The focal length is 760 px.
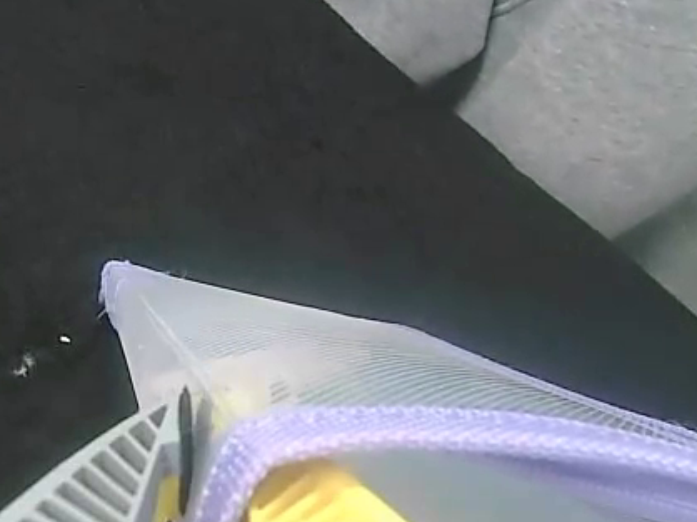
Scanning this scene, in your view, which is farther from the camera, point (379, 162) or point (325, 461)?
point (379, 162)

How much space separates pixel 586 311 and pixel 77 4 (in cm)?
28.7

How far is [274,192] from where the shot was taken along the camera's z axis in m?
0.35

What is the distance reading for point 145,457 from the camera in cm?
11.2

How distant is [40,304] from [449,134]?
23.3 cm

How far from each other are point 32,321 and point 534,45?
31.9 cm

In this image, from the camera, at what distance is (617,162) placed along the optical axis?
0.46 meters

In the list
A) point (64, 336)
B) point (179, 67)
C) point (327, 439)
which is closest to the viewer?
point (327, 439)

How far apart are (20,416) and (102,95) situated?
153mm

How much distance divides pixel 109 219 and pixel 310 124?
0.389 feet

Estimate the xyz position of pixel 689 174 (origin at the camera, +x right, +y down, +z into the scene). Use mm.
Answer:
(192, -49, 457)

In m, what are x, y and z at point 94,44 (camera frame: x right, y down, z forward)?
(-0.118, -0.101, 0.349)

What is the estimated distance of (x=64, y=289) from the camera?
282mm

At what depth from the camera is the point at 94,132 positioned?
32.4 centimetres

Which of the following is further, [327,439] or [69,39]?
[69,39]

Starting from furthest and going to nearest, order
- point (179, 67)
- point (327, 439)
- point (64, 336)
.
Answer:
point (179, 67) > point (64, 336) > point (327, 439)

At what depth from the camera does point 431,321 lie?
13.61 inches

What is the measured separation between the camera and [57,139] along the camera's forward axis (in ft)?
1.03

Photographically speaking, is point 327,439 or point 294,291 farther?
point 294,291

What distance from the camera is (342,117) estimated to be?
0.39 meters

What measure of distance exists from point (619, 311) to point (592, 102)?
0.12 metres

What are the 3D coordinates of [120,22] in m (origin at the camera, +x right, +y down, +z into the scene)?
(-0.109, -0.115, 0.362)

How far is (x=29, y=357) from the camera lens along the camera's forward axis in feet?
0.86
